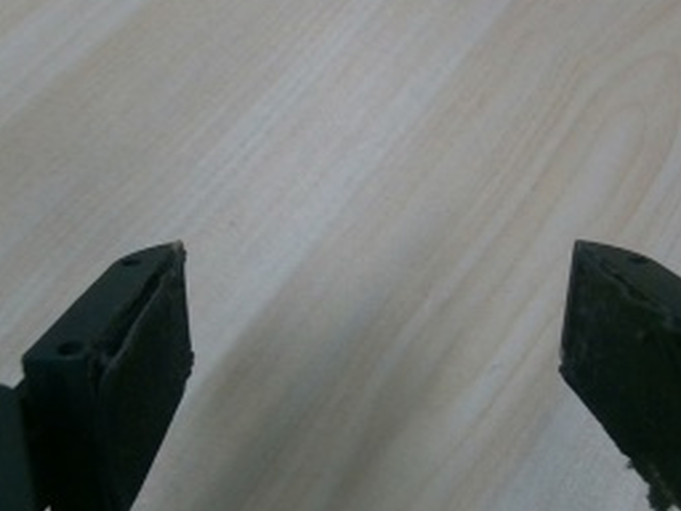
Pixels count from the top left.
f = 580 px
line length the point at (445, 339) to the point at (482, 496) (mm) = 35
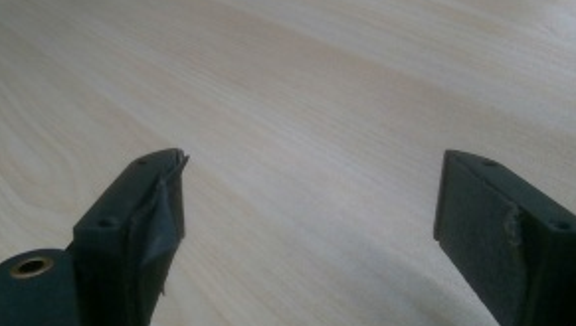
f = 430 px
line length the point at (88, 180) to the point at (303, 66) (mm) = 111
